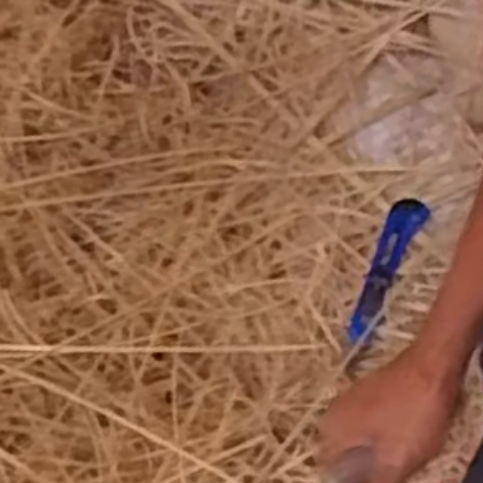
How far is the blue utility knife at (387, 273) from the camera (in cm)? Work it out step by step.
Edges: (416, 199), (347, 344)
True size parallel to the image plane: about 14.3 cm
Size in the image = sqrt((416 - 347)^2 + (344 - 199)^2) = 161 px
Focal length: about 1060 px
Distance = focal length * true size / size in the image = 1060 * 14.3 / 161 = 94.1 cm
